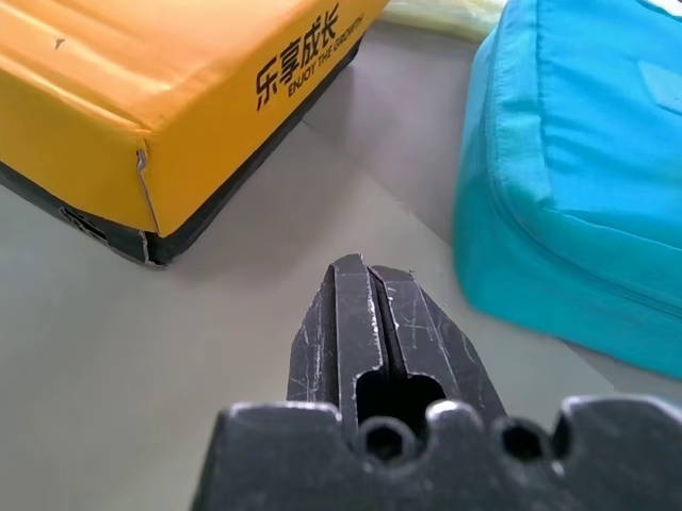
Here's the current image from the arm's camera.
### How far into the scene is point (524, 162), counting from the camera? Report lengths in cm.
Somewhere near 14.8 centimetres.

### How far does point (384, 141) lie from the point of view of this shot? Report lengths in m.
I'd say 0.217 metres.

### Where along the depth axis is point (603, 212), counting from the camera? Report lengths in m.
About 0.135 metres.

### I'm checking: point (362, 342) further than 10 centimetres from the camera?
no

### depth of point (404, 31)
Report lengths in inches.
Roughly 10.7 inches.

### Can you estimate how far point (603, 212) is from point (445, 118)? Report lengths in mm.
Roughly 123 millimetres in a straight line.

